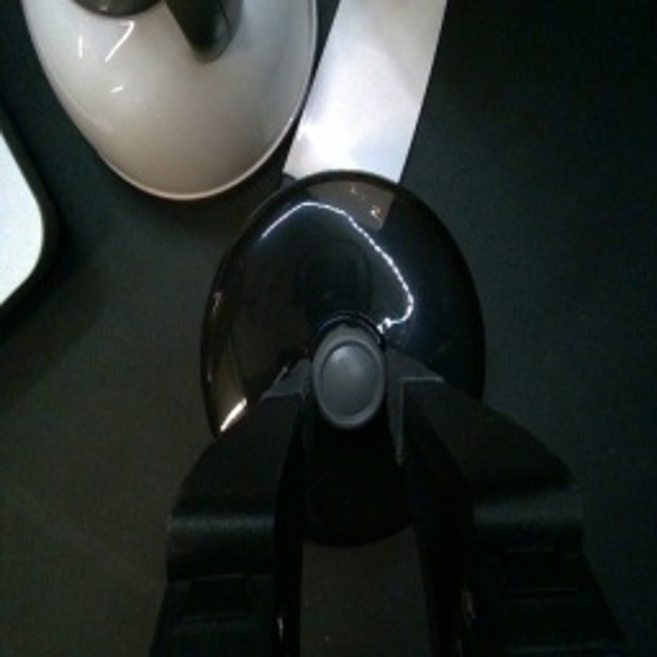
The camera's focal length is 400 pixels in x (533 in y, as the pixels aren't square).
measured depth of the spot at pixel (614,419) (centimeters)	18
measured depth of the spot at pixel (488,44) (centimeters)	18
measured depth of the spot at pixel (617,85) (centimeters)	18
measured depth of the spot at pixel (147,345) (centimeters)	17
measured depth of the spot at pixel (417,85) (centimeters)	18
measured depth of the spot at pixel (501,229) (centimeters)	18
